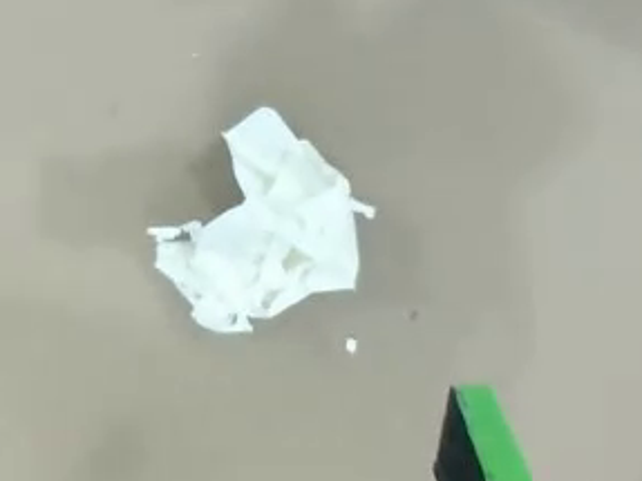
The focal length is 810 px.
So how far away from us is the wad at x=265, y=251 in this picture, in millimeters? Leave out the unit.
275
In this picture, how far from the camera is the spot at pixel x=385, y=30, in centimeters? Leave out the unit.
25.9
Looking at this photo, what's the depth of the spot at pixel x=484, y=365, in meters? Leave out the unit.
0.294
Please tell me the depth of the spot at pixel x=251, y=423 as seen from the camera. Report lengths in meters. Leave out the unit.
0.298
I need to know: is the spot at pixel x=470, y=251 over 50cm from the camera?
No.
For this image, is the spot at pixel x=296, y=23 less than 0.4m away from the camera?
Yes.
